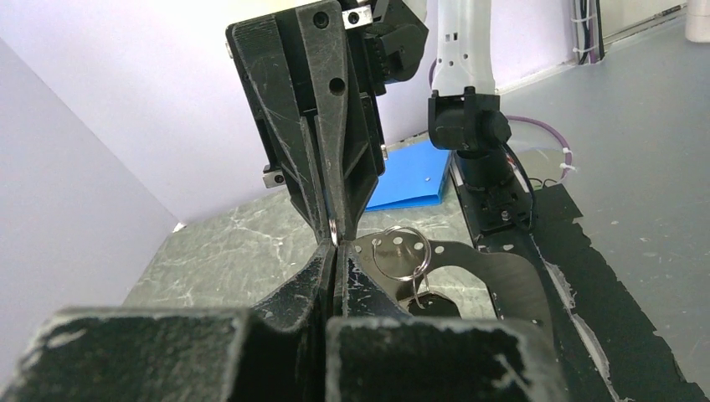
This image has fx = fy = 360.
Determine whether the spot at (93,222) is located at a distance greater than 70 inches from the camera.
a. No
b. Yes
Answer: a
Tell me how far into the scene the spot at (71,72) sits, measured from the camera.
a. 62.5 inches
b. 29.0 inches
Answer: b
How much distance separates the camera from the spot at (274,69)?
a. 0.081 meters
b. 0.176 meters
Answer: b
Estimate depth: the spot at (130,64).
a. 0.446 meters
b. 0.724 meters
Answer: b
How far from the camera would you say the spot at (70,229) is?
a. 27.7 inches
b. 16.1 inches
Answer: a
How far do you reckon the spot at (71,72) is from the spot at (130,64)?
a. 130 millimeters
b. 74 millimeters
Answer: a
